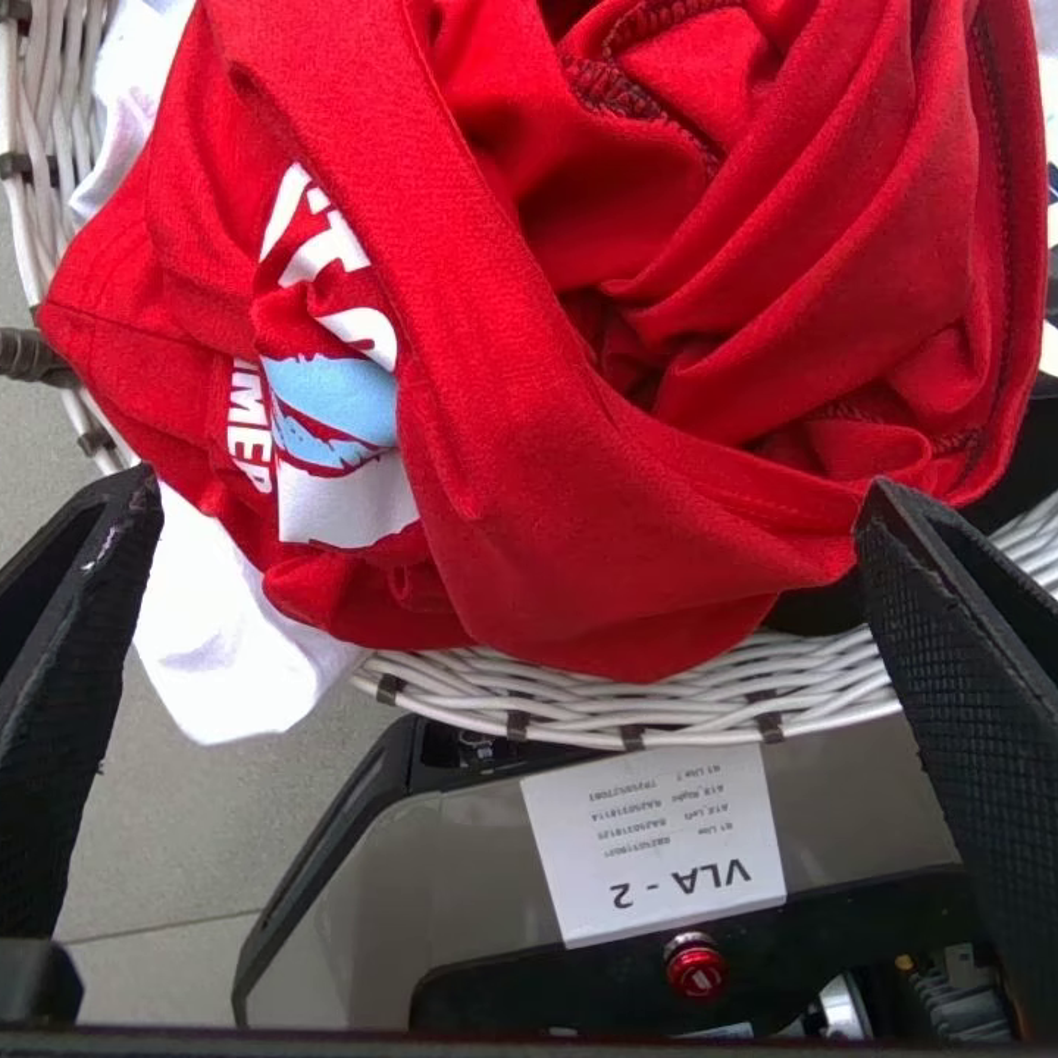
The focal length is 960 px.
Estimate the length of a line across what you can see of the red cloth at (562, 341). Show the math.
Actual size ≈ 24.4 cm
Endpoints: (47, 341), (1039, 341)
Size in the image = 1039 − 47 = 992 px
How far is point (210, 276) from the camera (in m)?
0.21
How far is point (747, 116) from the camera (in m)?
0.18
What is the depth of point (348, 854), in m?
0.45
